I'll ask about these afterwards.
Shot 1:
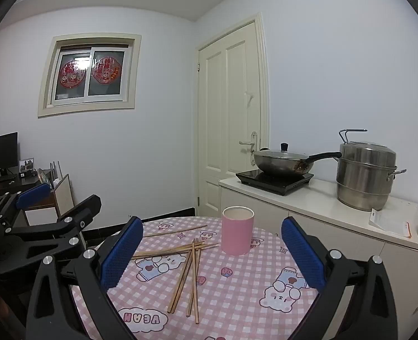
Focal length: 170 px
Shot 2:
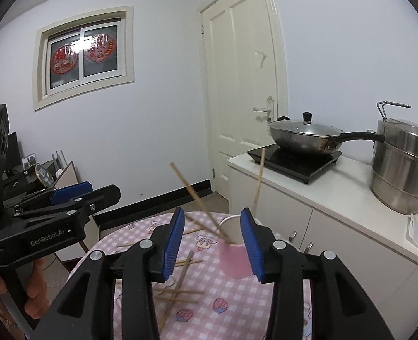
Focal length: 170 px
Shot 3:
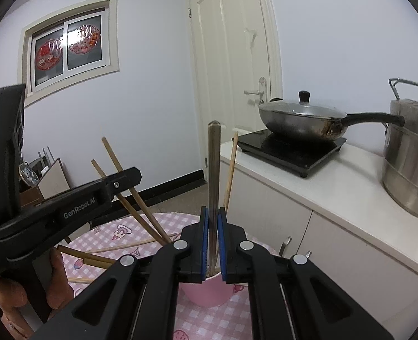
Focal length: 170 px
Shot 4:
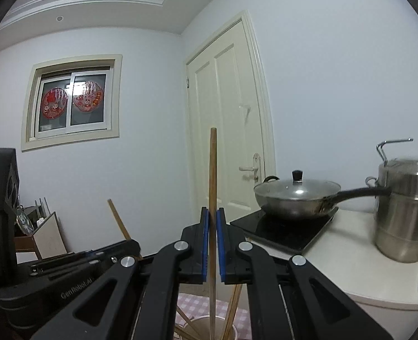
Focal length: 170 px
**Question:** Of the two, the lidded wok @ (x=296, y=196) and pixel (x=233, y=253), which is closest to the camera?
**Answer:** Pixel (x=233, y=253)

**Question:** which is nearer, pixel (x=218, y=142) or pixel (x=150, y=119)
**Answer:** Pixel (x=218, y=142)

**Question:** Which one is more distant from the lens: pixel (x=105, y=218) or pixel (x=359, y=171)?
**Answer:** Pixel (x=105, y=218)

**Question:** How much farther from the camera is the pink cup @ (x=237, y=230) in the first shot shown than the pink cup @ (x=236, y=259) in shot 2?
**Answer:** 123 mm

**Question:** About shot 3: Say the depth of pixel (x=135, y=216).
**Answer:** Approx. 176 mm

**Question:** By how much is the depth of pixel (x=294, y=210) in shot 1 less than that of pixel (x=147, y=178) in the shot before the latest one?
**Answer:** 1106 mm

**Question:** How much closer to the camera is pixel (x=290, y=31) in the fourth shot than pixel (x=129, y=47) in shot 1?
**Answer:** 755 mm

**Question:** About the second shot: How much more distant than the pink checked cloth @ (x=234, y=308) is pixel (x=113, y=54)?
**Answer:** Approx. 935 mm

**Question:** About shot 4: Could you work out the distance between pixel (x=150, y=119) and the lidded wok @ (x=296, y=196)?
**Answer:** Approx. 1439 mm

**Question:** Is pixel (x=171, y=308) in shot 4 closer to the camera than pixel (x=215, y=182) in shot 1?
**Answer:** Yes

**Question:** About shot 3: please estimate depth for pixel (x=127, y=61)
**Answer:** Approx. 1146 mm

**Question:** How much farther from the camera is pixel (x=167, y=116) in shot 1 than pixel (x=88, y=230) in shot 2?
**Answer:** 611 mm

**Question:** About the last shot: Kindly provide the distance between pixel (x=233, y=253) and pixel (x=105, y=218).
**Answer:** Approx. 1593 mm

